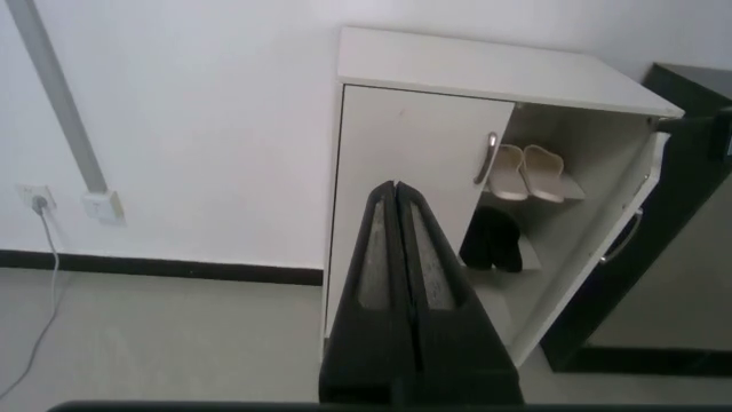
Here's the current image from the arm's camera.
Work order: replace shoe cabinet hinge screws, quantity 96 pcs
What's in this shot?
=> A wrist-camera view of a white cabinet with one door open, showing footwear on its shelves, against a white wall with the gripper in front.
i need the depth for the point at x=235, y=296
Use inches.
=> About 39.9 inches.
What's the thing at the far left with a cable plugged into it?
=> a white wall outlet
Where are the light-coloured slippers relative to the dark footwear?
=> The light slippers are on the shelf above the dark footwear.
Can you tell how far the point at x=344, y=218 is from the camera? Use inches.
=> About 23.1 inches.
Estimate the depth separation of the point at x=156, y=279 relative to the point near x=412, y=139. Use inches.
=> About 20.2 inches.
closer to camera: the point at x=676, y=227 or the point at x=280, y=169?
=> The point at x=676, y=227.
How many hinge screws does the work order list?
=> 96 pcs
